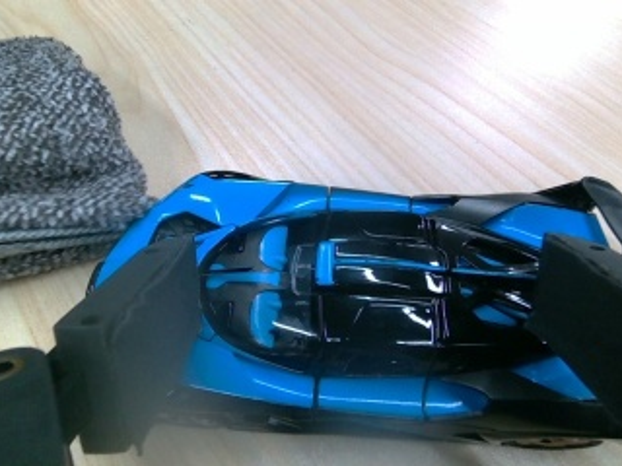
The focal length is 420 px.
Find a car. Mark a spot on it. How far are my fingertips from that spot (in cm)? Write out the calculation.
Where the fingertips would meet: at (361, 257), depth ≈ 11.2 cm
Car: at (364, 336), depth ≈ 9.5 cm
Ahead = object depth − fingertip depth = 9.5 − 11.2 = -1.7 cm
Right of the fingertips ≈ -0.1 cm
Down from the fingertips ≈ 1.7 cm
Total distance = √(ahead² + right² + down²) = √((-1.7)² + (-0.1)² + 1.7²) = 2.4 cm
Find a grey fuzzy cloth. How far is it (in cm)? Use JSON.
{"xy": [32, 197], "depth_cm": 11.3}
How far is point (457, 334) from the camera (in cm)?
9.5
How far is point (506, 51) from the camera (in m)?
0.211
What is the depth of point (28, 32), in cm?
19.6
